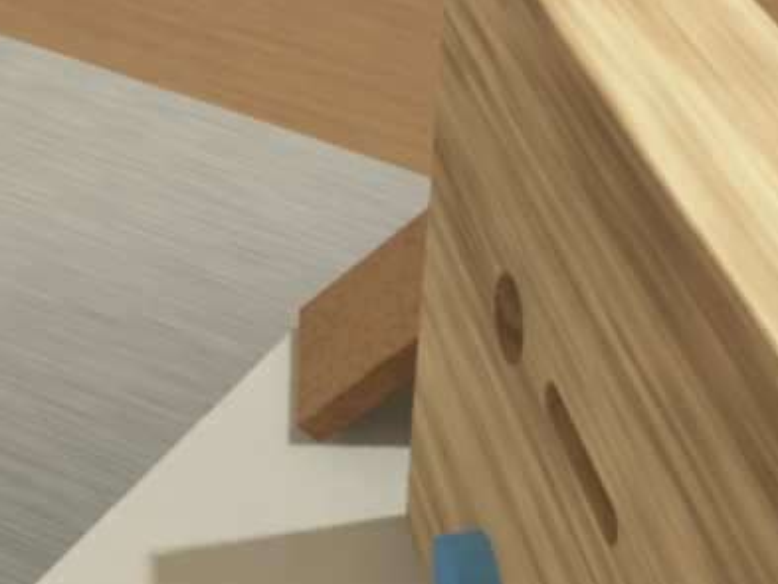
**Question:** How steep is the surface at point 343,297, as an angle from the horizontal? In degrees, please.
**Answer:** ~46 deg

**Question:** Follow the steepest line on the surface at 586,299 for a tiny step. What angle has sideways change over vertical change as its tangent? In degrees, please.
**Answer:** ~0 deg

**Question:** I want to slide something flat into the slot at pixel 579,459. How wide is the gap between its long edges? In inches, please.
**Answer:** ~0.3 inches

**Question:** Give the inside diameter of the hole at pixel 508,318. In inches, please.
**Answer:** ~0.7 inches

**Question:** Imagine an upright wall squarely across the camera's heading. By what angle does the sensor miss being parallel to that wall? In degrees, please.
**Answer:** ~37 deg

